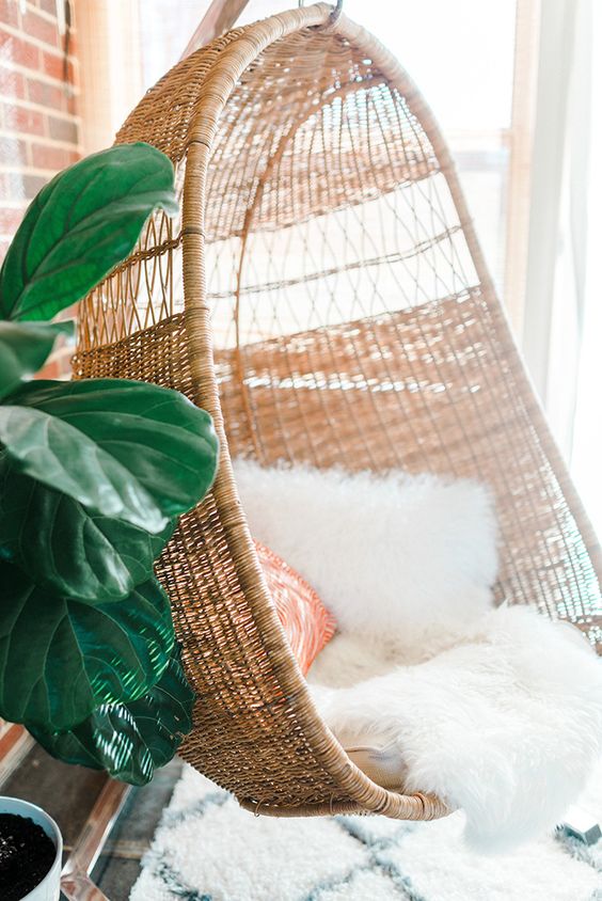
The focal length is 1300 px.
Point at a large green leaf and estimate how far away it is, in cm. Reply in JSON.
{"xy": [137, 432], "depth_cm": 140.5}
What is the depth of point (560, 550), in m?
2.35
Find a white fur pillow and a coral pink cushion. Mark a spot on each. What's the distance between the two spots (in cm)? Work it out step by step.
White fur pillow: at (380, 546), depth ~ 239.5 cm
Coral pink cushion: at (297, 609), depth ~ 222.3 cm
Difference across the image ~ 18.0 cm
Depth difference = 239.5 - 222.3 = 17.2 cm
Total distance = sqrt(difference across the image**2 + depth difference**2) = sqrt(18.0**2 + 17.2**2) = 24.9 cm
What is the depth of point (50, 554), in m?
1.43
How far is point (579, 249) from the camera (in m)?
2.87
